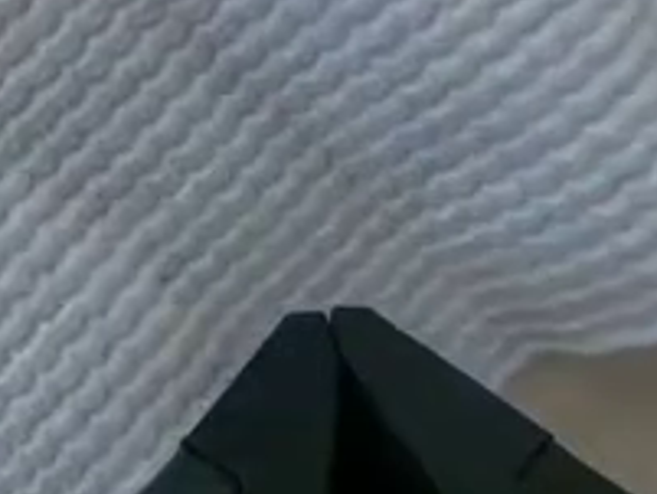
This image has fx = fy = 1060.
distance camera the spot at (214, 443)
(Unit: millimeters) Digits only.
74
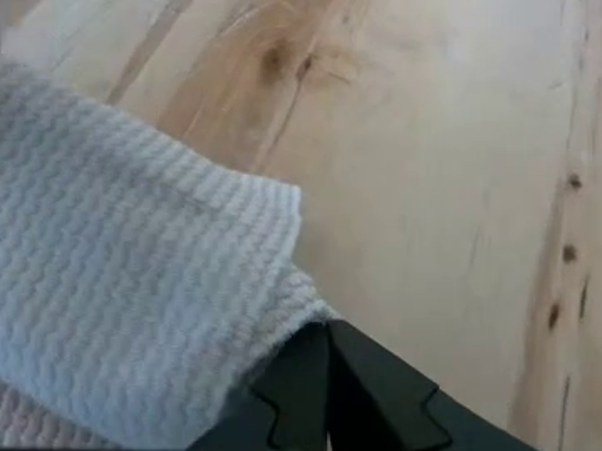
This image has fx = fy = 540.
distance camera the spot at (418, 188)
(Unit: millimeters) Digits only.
159
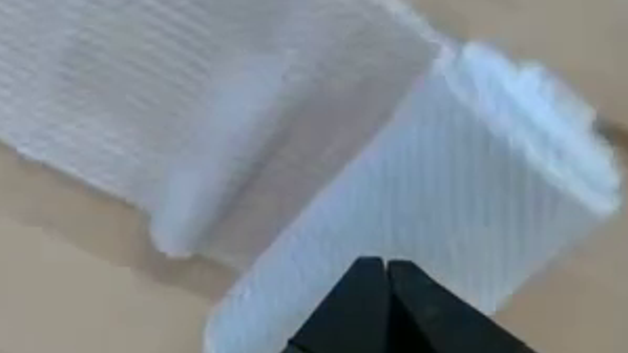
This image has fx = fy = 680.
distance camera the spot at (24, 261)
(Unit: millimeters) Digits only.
184
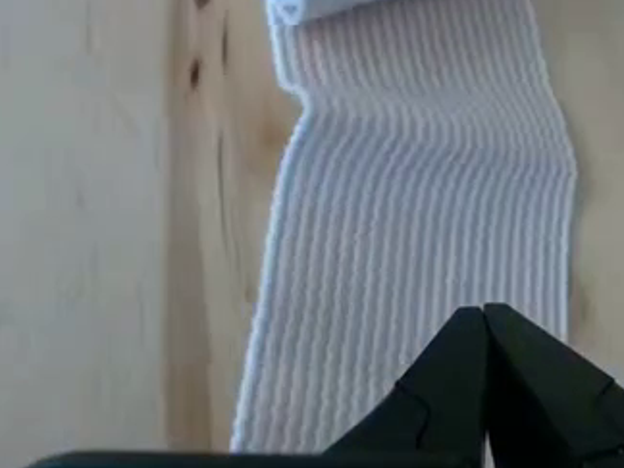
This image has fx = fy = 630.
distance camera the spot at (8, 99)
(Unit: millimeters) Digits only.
151
